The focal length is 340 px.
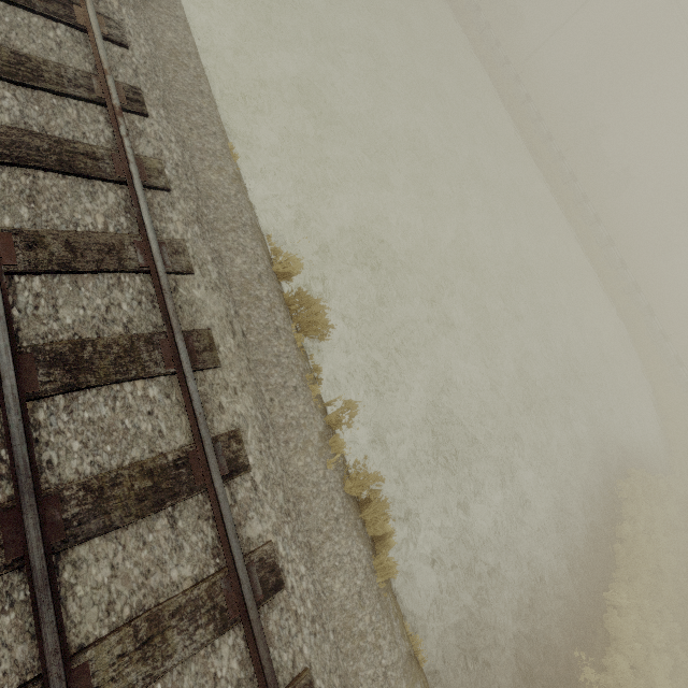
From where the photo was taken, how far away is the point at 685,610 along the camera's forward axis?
1074 centimetres

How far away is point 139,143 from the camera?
5.17 metres

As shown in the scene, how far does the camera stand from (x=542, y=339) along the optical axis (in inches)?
562

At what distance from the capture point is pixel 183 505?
3.79 metres

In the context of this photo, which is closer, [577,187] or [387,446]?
[387,446]

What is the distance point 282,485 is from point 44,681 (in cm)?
256

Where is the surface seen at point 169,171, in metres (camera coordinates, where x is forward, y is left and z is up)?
(5.30, 2.69, 2.66)

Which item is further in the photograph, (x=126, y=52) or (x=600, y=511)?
(x=600, y=511)

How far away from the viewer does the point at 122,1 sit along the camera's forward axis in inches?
237

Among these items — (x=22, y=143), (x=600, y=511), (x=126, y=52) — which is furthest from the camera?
(x=600, y=511)

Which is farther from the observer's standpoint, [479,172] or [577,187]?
[577,187]

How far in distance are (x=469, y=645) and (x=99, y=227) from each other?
9.07 m

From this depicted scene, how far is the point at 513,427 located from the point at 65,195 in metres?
11.3

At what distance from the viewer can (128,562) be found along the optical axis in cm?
335

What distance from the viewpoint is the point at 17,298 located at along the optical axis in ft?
11.8

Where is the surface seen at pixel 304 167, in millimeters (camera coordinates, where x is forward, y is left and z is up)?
(9453, 1078, 4859)

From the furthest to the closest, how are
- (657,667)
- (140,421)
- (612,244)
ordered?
1. (612,244)
2. (657,667)
3. (140,421)

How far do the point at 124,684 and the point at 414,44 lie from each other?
2702 cm

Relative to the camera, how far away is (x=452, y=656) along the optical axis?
603cm

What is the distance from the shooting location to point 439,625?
6133 millimetres

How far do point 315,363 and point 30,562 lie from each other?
4766 millimetres
